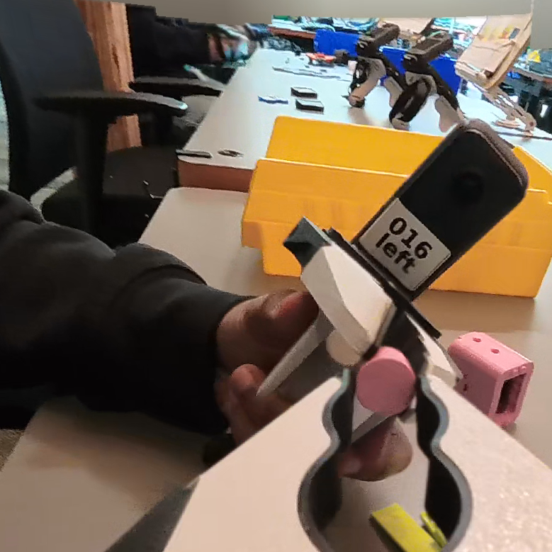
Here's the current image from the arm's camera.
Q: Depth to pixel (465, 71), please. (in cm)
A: I'd estimate 140.2 cm.
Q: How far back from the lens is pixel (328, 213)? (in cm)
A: Close to 52.2 cm.
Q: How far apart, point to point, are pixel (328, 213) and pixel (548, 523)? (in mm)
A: My estimate is 455 mm.
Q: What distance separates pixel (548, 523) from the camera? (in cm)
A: Somewhere near 7.5 cm.
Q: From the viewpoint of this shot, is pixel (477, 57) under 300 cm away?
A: Yes
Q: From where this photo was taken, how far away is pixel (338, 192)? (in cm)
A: The depth is 51.4 cm.
